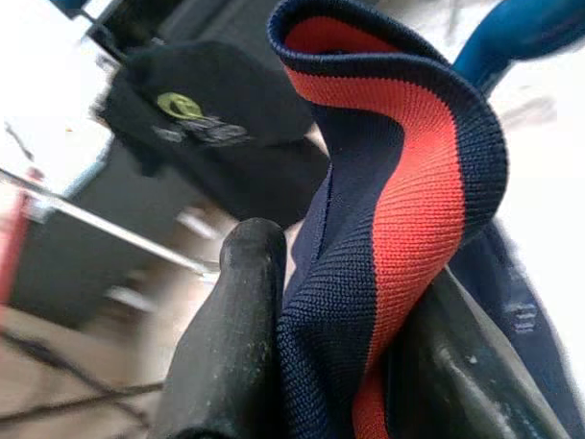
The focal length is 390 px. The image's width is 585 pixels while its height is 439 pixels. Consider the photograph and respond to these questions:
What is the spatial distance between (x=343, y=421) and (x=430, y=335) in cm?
2.0

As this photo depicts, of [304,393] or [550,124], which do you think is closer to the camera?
[304,393]

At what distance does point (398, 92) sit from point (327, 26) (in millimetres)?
18

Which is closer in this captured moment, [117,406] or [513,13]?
[513,13]

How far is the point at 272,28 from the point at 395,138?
2.8 centimetres

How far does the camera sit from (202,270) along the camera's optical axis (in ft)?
3.06

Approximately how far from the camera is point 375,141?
7.1 centimetres

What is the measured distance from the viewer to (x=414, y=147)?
63 millimetres

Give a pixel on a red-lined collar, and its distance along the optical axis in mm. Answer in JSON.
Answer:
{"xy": [411, 184], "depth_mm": 59}

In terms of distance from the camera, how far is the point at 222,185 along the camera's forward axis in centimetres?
90.3

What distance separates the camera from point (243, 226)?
9.1 centimetres

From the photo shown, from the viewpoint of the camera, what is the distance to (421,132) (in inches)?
2.44

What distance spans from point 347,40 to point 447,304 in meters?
0.05

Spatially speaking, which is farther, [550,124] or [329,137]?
[550,124]

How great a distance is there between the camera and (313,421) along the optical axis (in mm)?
54

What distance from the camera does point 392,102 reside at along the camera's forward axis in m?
0.06

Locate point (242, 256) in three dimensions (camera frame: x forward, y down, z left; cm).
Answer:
(7.4, 0.7, 0.9)

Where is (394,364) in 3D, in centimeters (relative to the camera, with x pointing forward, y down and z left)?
(6.1, 2.3, -1.6)
